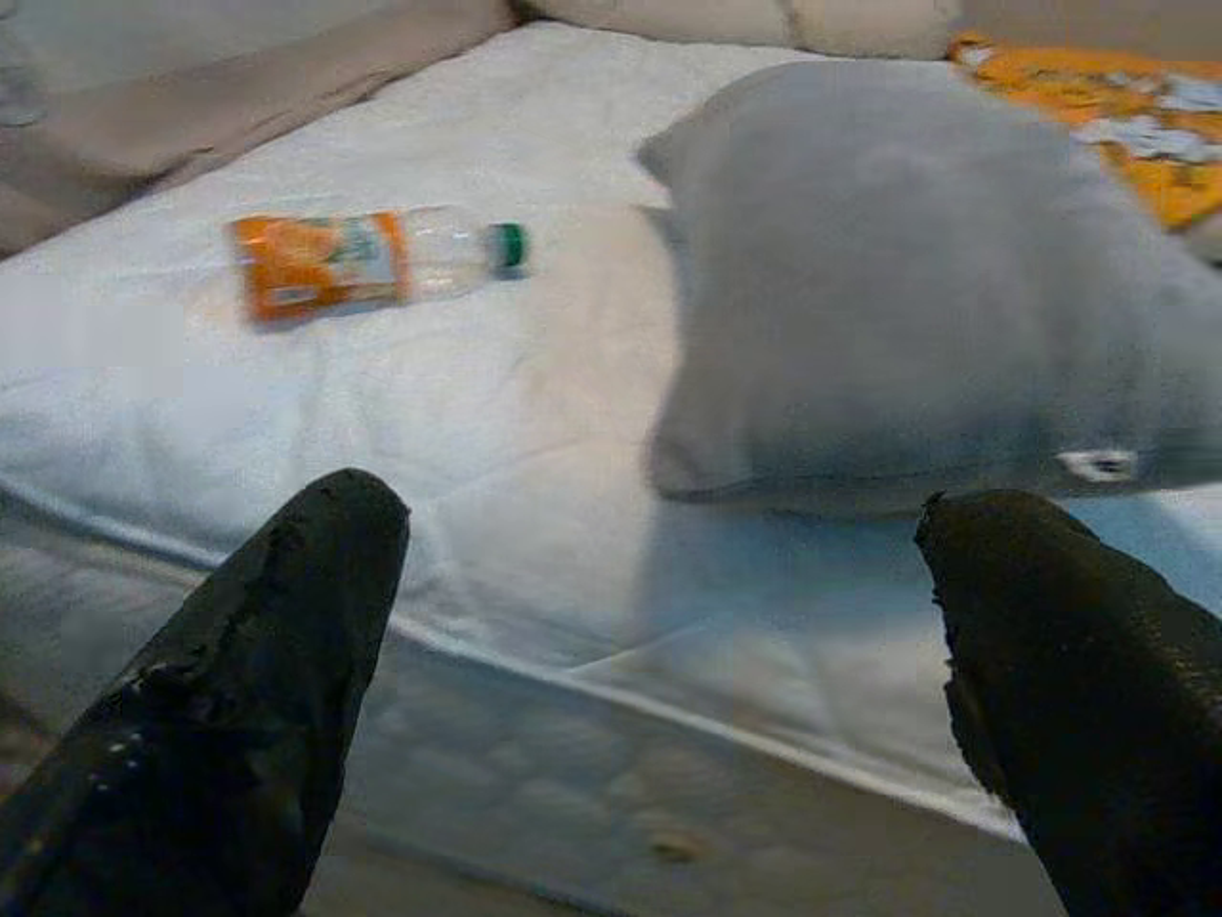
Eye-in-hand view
What's the depth to the pillow at (x=917, y=287)? [meters] A rough figure will do. Number only.

0.28

Would a 0.04 m slot accommodate the bottle at (x=365, y=258) widthwise?

No.

In the real world, how long is the bottle at (x=365, y=258)? [meters] A rough figure will do. Number only.

0.18

